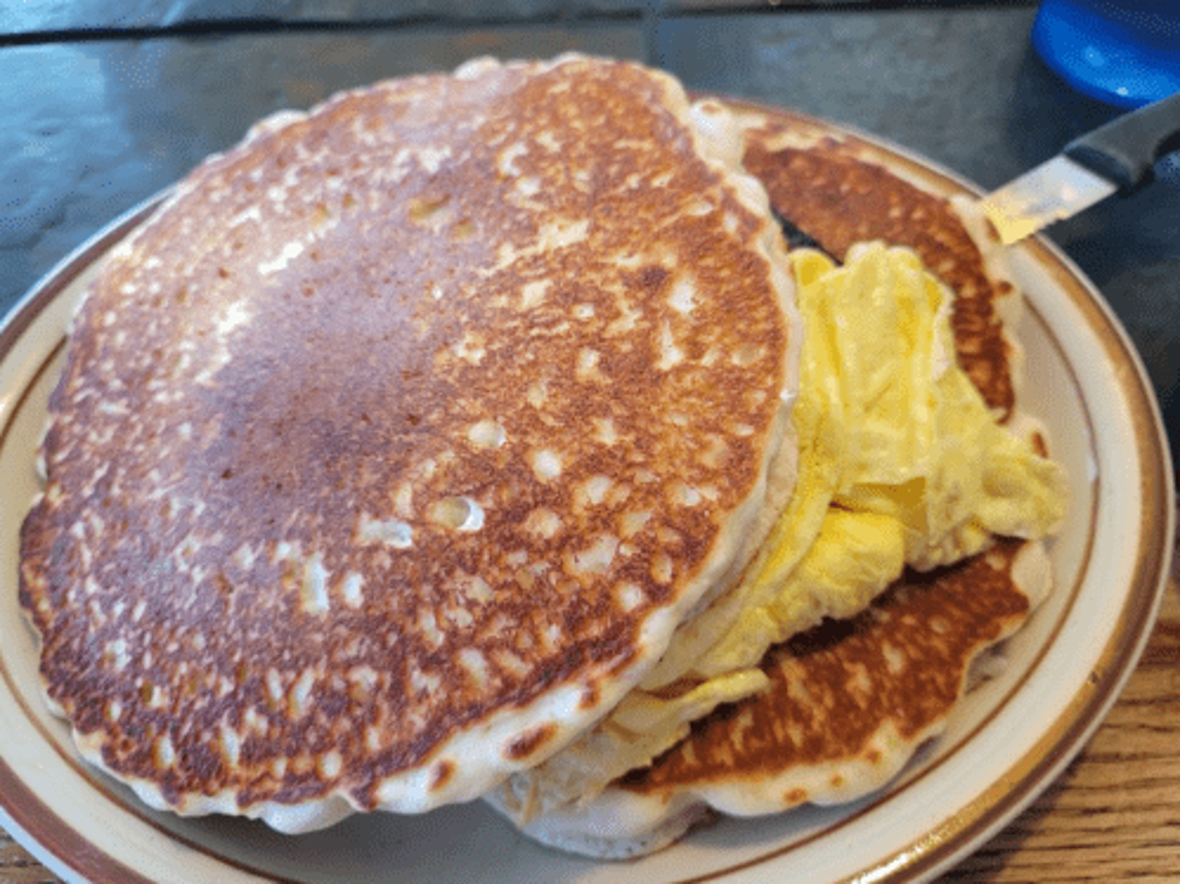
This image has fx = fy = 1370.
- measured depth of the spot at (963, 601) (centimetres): 35.1
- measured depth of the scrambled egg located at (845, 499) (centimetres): 35.2
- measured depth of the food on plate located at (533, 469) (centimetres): 32.4
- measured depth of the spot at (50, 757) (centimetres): 33.7
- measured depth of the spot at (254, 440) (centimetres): 34.5
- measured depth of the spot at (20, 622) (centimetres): 36.1
